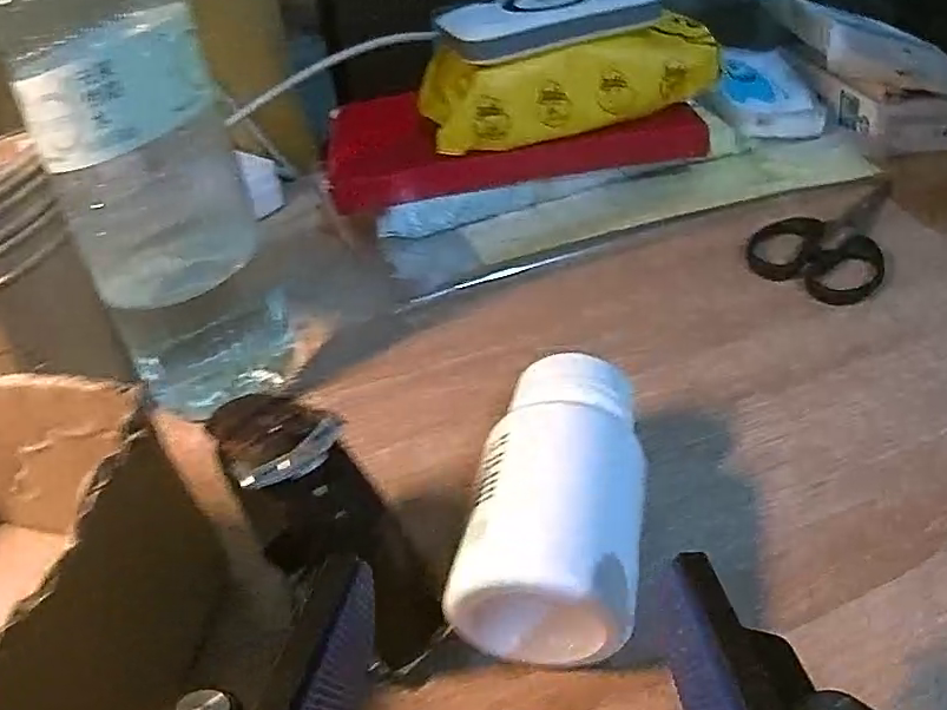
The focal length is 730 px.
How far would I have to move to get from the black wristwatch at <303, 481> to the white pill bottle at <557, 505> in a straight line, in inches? 2.1 inches
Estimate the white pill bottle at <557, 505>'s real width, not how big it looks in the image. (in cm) 4.0 centimetres
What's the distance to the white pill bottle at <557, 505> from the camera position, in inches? 6.2 inches
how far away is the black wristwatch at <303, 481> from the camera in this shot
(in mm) 145 millimetres
